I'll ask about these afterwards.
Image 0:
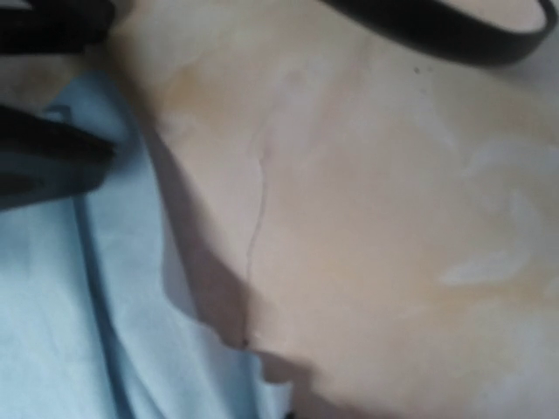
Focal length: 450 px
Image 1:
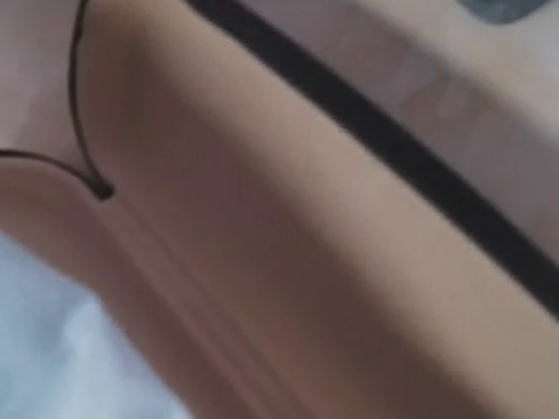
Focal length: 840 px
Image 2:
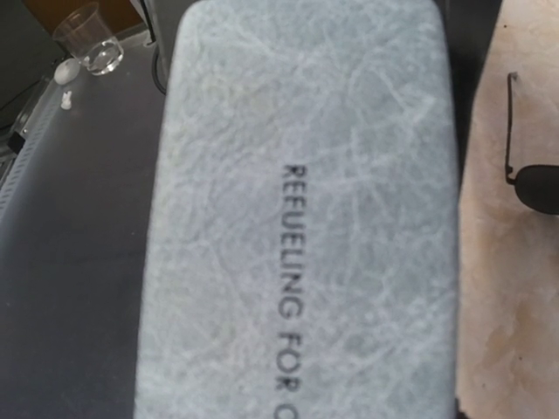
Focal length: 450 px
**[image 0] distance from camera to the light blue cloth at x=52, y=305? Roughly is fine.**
The depth is 0.11 m.

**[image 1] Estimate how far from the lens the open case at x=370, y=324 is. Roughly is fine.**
0.16 m, roughly.

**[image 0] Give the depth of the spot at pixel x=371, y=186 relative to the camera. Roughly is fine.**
0.10 m, roughly.

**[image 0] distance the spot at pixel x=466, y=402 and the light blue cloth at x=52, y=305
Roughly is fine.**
Looks like 0.10 m.

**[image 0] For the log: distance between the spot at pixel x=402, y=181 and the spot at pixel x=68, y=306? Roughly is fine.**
It comes to 0.09 m.

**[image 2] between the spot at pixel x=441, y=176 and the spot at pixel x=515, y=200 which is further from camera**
It's the spot at pixel x=515, y=200.

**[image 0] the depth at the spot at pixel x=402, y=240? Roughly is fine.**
0.10 m, roughly.

